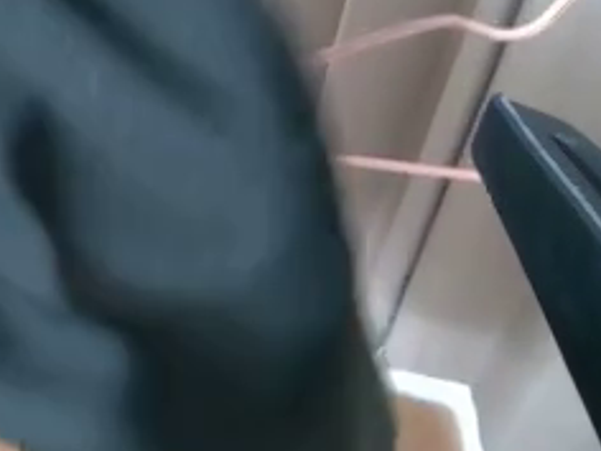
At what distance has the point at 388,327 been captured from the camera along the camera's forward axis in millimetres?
1330

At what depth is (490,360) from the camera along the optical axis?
123.9cm

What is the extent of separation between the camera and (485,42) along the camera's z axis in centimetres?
94.1

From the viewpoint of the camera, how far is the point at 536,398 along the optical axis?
3.869 feet

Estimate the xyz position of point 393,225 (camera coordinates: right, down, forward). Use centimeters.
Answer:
(12.5, -0.1, 122.0)

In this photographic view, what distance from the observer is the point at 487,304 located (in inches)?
46.07

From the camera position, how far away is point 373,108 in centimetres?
112.3

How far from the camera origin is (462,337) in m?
1.249

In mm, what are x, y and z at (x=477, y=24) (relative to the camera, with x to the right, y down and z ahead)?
(185, -217, 927)

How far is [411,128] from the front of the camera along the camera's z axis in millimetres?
1095

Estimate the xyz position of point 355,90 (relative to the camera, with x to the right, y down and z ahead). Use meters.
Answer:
(0.069, -0.181, 1.130)

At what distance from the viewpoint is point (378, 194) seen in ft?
3.978
